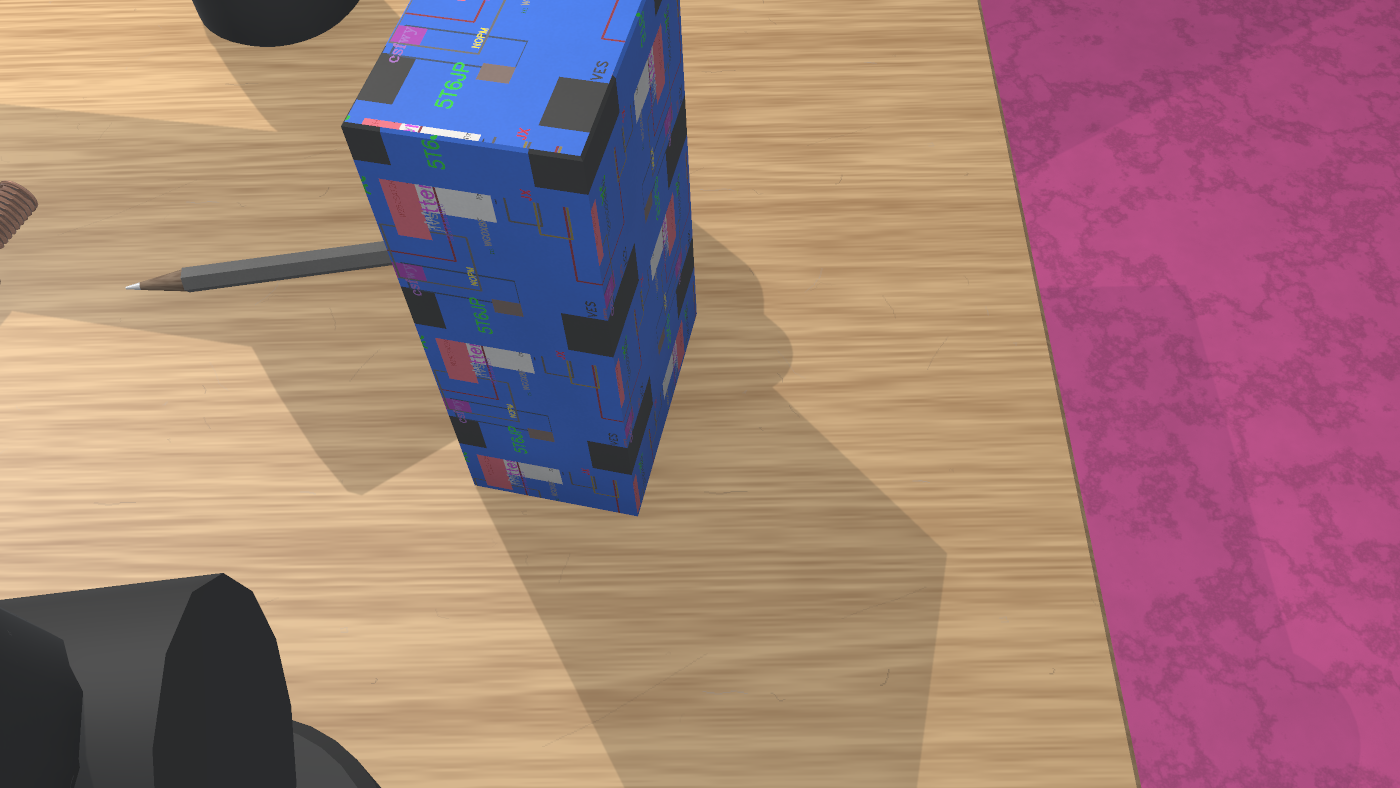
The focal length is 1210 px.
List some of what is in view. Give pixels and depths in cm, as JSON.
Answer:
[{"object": "box", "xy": [539, 229], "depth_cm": 29.4}]

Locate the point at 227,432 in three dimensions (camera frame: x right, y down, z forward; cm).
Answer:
(-16.9, 1.4, 43.5)

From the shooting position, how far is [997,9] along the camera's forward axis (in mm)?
1800

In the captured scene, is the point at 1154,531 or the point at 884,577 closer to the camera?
the point at 884,577

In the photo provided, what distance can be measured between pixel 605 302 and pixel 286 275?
8.11 inches

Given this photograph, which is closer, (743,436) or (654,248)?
(654,248)

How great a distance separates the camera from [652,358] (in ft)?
1.271

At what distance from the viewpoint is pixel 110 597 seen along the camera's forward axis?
23.1 centimetres

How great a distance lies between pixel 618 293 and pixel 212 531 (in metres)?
0.183

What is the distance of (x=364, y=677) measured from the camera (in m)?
0.382

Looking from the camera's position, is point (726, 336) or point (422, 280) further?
point (726, 336)

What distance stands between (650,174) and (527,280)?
2.04 inches

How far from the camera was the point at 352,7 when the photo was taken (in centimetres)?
55.7

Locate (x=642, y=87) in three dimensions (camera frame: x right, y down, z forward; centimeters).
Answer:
(-1.5, -7.9, 31.3)

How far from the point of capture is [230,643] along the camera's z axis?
24.3cm

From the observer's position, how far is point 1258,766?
1170 mm

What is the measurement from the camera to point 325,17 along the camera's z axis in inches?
21.50

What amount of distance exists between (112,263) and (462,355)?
8.44 inches
